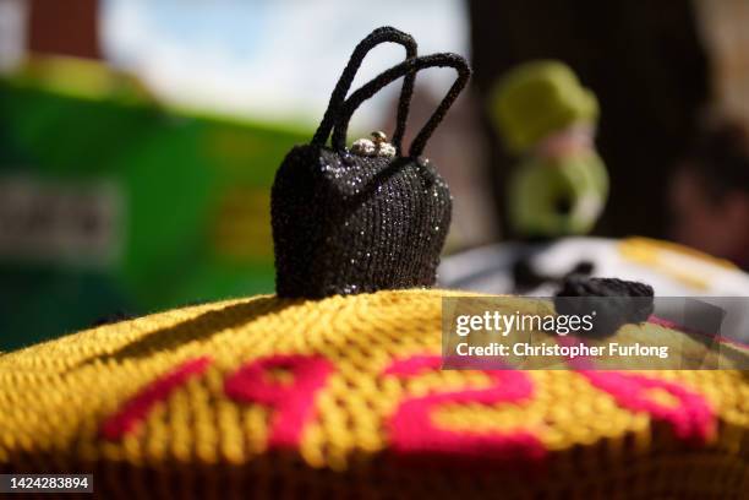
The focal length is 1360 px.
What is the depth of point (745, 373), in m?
0.527
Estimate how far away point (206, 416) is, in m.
0.471
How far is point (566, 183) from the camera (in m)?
0.960
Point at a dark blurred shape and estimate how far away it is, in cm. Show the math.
Location: (605, 302)
Endpoints: (555, 297), (652, 306)
Apparent span = √((652 - 555)² + (306 - 297)²) = 97 px
Actual span ≈ 3.9 cm
Distance from the camera = focal length · actual span / apparent span = 1360 · 3.9 / 97 = 54.7 cm
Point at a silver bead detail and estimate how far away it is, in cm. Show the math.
Location: (373, 146)
Endpoints: (351, 146), (394, 146)
Apparent span = 394 - 351 = 43 px
Actual span ≈ 1.8 cm
Distance from the camera = focal length · actual span / apparent span = 1360 · 1.8 / 43 = 56.9 cm
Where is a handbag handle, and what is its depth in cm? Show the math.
Location: (395, 75)
Endpoints: (333, 129), (469, 68)
Apparent span = √((469 - 333)² + (129 - 68)²) = 149 px
Actual span ≈ 6.0 cm
Distance from the camera = focal length · actual span / apparent span = 1360 · 6.0 / 149 = 54.8 cm
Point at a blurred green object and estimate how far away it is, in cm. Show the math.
Location: (550, 150)
Endpoints: (535, 61), (564, 235)
Apparent span = √((564 - 535)² + (235 - 61)²) = 176 px
Actual span ≈ 12.8 cm
Distance from the camera = focal length · actual span / apparent span = 1360 · 12.8 / 176 = 98.9 cm
